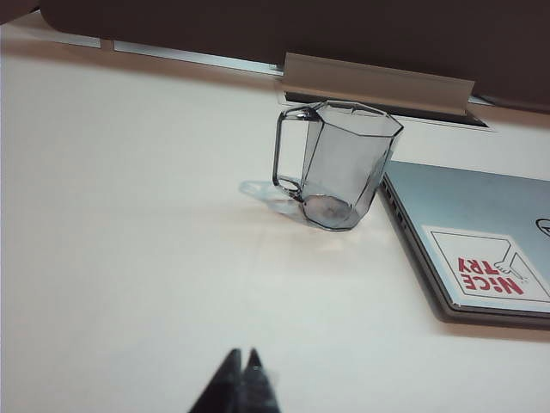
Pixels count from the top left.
lateral correction for the laptop at [474, 227]: right
required lateral move for the handle at [306, 112]: right
the handle at [306, 112] distance along gripper axis (inches): 10.6
the laptop at [474, 227] approach-axis distance ahead of gripper (inches): 10.4
